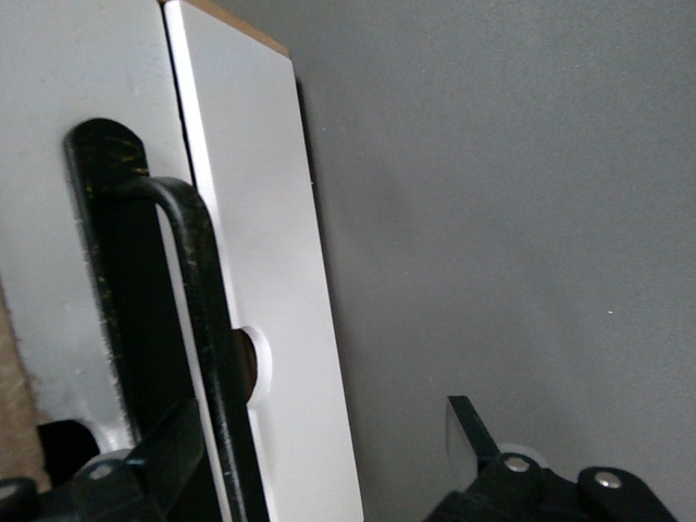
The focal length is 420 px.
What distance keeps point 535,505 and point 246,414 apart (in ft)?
0.32

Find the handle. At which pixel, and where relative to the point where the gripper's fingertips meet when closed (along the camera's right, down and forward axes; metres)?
[201,326], offset (-0.038, -0.043, -0.028)

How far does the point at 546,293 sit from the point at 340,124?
16.5 cm

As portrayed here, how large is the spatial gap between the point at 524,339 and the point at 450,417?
0.14 meters

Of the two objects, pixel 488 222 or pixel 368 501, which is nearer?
pixel 488 222

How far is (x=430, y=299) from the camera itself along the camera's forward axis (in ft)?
0.90

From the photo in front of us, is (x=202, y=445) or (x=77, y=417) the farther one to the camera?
(x=202, y=445)

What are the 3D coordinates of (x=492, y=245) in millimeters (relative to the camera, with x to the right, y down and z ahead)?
(85, -12, 255)

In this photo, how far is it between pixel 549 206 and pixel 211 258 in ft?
0.63

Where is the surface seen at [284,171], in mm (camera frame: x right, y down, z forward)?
(-39, -55, 243)

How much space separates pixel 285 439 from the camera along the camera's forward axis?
21.7 cm

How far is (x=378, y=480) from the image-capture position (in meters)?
0.31

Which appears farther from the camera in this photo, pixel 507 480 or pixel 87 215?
pixel 87 215

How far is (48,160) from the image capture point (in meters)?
0.12

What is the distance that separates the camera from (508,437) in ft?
0.90

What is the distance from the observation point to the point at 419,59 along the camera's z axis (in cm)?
24.8

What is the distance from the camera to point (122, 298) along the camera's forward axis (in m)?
0.14

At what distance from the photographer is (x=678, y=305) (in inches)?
9.02
